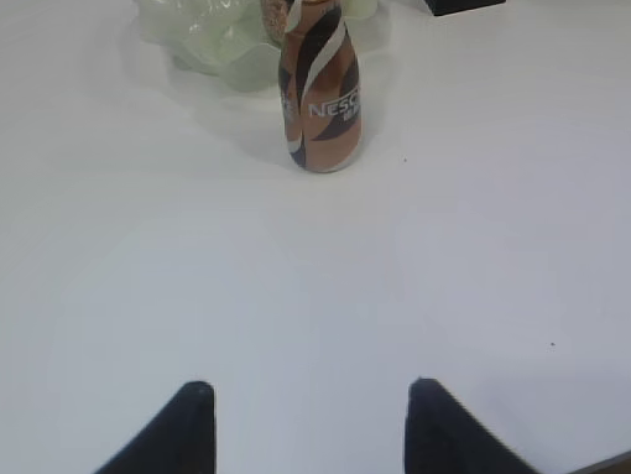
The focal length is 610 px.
- fingertips to the coffee: Right: 11 millimeters, up: 34 millimeters, forward: 324 millimeters.
